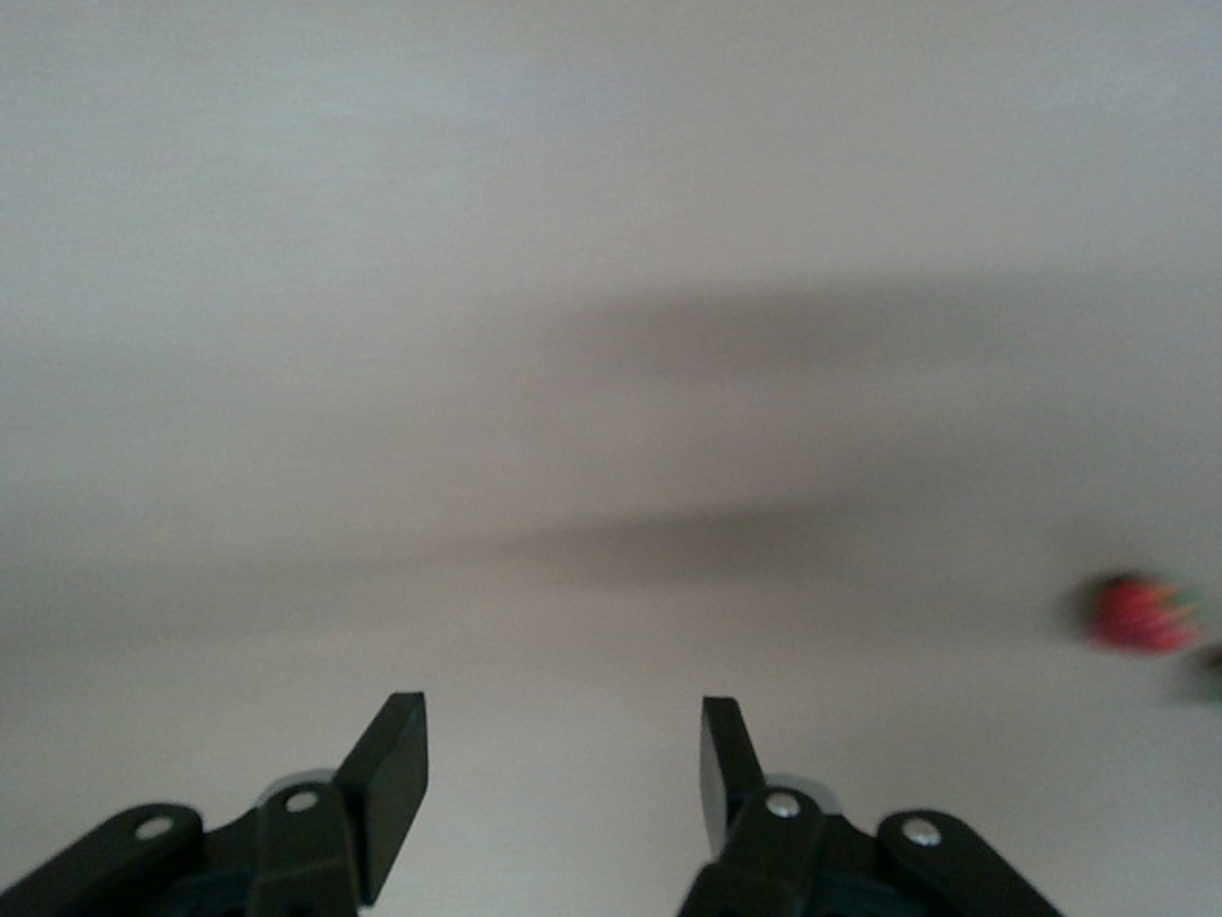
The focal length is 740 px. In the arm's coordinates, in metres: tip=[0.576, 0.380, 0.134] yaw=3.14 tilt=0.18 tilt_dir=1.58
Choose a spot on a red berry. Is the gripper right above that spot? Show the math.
Red berry: at (1140, 612)
Where the gripper would land: (583, 512)
Gap right in the image ~ 0.230 m
Gap up in the image ~ -0.046 m
Image right, in the arm's axes = (cos(yaw), sin(yaw)) = (cos(3.14), sin(3.14)) = (-1.000, 0.002)
Image up, in the arm's axes = (-sin(yaw), cos(yaw)) = (-0.002, -1.000)
Move = gap right * image right + gap up * image up = 0.230 * (-1.000, 0.002) + (-0.046) * (-0.002, -1.000) = (-0.230, 0.046) m
Goal = tip + move = (0.576, 0.380) + (-0.230, 0.046) = (0.346, 0.426) m
Length of the move = sqrt((-0.230)**2 + 0.046**2) = 0.235 m
Lined up (within 0.02 m)? 0.235 >= 0.02, so no
